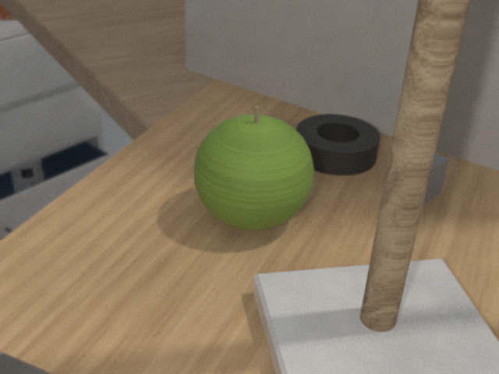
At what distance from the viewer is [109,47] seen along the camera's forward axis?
25.97 inches

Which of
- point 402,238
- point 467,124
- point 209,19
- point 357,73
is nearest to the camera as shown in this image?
point 402,238

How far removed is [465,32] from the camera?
44.9cm

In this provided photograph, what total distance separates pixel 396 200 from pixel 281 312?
0.087 meters

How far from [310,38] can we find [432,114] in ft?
0.960

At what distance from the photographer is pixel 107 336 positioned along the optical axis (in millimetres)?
319

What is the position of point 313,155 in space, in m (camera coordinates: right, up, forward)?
(0.046, 0.023, 0.460)

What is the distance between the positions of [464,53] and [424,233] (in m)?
0.141

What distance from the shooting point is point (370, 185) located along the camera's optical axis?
452mm

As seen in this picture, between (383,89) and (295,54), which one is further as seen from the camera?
(295,54)

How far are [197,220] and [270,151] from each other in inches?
3.01

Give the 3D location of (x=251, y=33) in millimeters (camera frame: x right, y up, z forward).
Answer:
(2, 134, 556)

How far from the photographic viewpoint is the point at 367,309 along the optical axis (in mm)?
306

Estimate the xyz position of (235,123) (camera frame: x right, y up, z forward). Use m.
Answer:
(-0.008, 0.038, 0.377)

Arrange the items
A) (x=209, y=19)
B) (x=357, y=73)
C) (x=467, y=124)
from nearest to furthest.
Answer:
(x=467, y=124), (x=357, y=73), (x=209, y=19)

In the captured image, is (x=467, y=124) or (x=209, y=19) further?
(x=209, y=19)

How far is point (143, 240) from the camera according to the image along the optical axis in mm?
387

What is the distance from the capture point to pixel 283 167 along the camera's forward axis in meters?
0.362

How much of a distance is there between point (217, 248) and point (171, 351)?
8.5cm

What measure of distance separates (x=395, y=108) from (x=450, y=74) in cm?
26.8

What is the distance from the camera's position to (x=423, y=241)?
15.68 inches

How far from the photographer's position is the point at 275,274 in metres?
0.342

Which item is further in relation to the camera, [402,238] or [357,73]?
[357,73]
